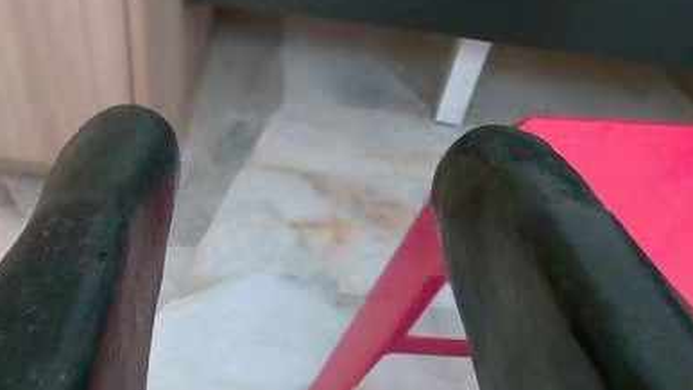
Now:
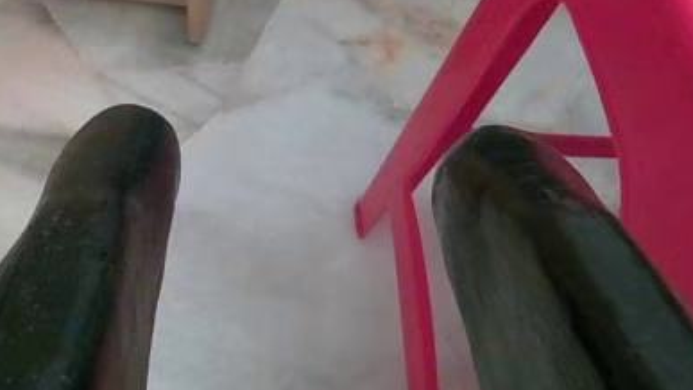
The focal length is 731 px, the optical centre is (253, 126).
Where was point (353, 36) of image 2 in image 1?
[303, 219]
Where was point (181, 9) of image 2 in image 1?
hidden
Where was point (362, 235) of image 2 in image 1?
out of view
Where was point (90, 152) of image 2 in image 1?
on the gripper
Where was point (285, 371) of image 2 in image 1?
out of view
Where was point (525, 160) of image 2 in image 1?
on the gripper
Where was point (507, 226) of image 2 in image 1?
on the gripper
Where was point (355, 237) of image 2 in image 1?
out of view
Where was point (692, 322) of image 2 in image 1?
on the gripper
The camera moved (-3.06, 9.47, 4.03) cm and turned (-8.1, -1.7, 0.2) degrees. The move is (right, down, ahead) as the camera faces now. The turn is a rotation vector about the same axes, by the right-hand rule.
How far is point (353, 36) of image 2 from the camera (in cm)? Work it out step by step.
Match in image 1: (303, 219)
Lens distortion: small
Corrected for the turn = (303, 219) rotated by (8.1, 1.7, -0.2) degrees = (325, 115)
Disparity in y = 115 - 36 = 79 px
Pixels from centre = 115 - 126 = -11 px
Depth = (focal length · move down - pixels from centre · move ahead) / disparity = (731 · 9.47 - (-11) · 4.03) / 79 = (6922.57 - (-44.33)) / 79 = 6966.9 / 79 = 88.2 cm
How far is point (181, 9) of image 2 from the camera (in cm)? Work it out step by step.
Match in image 1: hidden, so can't triangulate
Depth ≈ 89.9 cm
